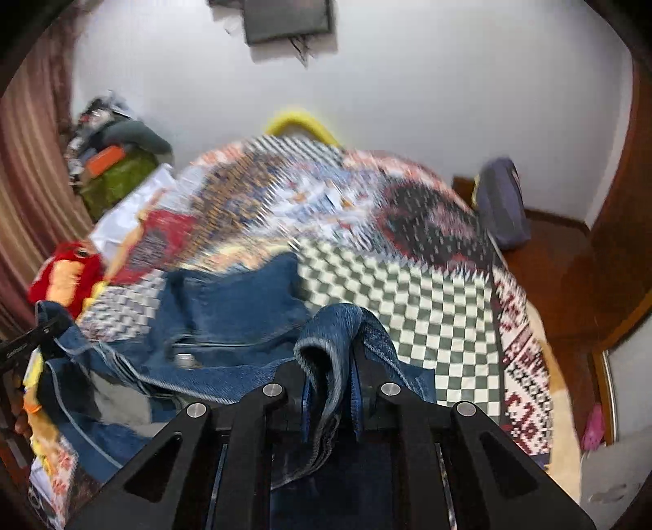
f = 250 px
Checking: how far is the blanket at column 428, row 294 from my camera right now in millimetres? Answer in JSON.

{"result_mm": 281}

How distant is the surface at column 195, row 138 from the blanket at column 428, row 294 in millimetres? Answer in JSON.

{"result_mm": 1568}

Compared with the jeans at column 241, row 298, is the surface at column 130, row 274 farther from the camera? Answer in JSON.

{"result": true}

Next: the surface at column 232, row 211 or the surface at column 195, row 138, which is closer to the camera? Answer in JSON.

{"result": "surface at column 232, row 211"}

